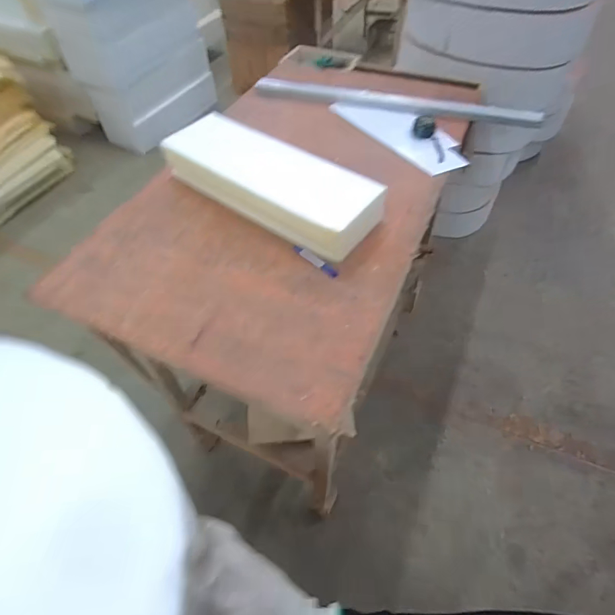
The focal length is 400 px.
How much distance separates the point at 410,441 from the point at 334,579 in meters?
0.453

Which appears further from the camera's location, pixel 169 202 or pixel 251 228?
pixel 169 202

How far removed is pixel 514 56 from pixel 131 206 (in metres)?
1.483

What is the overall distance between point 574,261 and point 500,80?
2.753 ft

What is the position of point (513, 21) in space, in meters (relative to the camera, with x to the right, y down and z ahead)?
(0.742, -1.030, 1.434)

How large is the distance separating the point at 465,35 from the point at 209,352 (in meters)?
1.550

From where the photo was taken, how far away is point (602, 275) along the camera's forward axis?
174.8 cm

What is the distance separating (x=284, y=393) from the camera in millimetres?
729

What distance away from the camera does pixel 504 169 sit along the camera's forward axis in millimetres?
1789

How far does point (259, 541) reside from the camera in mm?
1196

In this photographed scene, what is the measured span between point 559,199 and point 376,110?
123.8 cm

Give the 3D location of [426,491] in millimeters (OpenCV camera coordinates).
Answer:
(370, 571, 1236)

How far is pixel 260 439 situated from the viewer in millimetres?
1002

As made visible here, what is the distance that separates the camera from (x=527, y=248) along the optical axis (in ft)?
6.463

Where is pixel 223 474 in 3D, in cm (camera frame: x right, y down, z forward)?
(-27.5, 54.5, 130.0)

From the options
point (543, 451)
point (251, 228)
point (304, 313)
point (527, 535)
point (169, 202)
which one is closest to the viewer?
point (304, 313)

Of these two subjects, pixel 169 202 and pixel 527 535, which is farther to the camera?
pixel 527 535

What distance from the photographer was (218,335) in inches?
31.42

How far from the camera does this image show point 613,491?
123.7cm

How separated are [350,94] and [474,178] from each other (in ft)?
2.549

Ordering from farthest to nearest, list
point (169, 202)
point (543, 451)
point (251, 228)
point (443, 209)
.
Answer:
point (443, 209) > point (543, 451) > point (169, 202) > point (251, 228)

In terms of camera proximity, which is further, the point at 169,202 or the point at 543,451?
the point at 543,451

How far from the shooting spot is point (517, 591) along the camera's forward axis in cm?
110.0
